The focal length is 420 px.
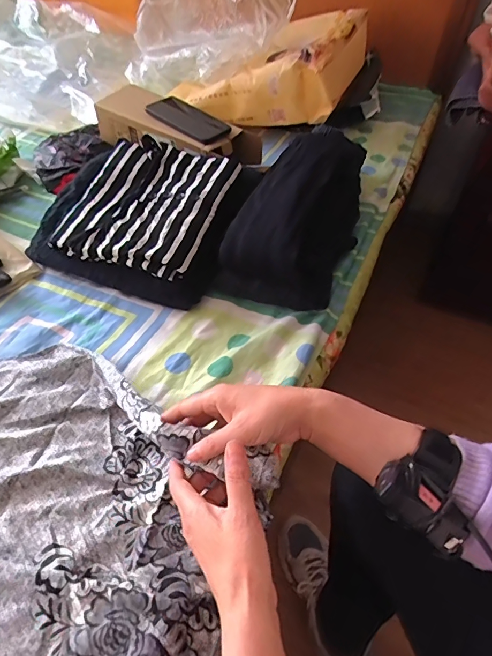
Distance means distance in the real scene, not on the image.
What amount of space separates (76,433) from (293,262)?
1.098 ft

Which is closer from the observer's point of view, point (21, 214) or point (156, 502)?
point (156, 502)

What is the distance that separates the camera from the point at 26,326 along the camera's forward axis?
59.2 cm

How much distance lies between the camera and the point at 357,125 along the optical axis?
3.035 ft

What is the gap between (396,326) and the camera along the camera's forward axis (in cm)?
139.1

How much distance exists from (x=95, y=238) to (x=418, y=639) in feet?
1.99

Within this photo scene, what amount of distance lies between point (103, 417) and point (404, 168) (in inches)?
29.98

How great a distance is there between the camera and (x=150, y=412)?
407mm

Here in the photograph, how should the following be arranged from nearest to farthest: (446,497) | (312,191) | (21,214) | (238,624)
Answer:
(238,624)
(446,497)
(312,191)
(21,214)

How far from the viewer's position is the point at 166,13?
3.170ft

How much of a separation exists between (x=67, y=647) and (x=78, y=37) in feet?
4.38

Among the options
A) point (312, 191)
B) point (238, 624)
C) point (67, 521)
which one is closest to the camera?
point (238, 624)

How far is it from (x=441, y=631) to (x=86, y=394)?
0.46m

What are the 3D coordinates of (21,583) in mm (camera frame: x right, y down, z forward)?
(-201, 228, 374)

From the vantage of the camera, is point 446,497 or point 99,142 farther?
point 99,142

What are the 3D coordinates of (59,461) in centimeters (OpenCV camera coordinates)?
(-20.4, 14.5, 45.5)

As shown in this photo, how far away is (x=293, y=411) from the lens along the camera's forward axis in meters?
0.36

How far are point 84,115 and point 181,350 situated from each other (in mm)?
782

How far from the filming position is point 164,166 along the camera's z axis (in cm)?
68.5

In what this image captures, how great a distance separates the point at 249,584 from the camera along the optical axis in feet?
0.95

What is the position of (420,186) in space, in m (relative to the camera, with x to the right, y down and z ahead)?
(0.490, -0.397, 1.161)

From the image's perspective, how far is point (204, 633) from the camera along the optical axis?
372 millimetres
